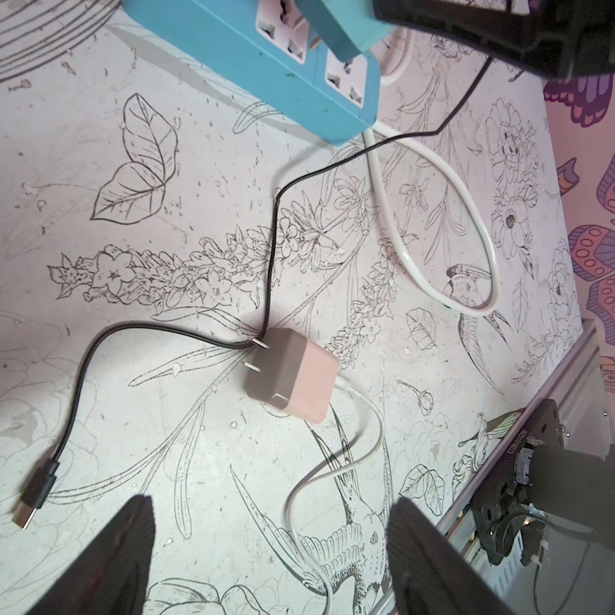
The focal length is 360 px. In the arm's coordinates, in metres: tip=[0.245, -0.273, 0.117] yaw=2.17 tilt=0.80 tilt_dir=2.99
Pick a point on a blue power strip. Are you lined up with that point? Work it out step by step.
Blue power strip: at (249, 42)
Where the gripper would land if lowered vertically: (150, 436)
Offset right in the picture ≈ 0.035 m
Offset up in the picture ≈ 0.187 m
Picture right, in the arm's axes = (cos(yaw), sin(yaw)) = (cos(2.17), sin(2.17)) = (-0.564, 0.826)
Picture up, in the arm's axes = (-sin(yaw), cos(yaw)) = (-0.826, -0.564)
Move = offset right × picture right + offset up × picture up = 0.035 × (-0.564, 0.826) + 0.187 × (-0.826, -0.564) = (-0.174, -0.077) m
New position = tip + move = (0.245, -0.273) + (-0.174, -0.077) = (0.071, -0.350) m
Distance to move = √((-0.174)² + (-0.077)²) = 0.190 m
Lined up (within 0.02 m)? 0.190 ≥ 0.02, so no
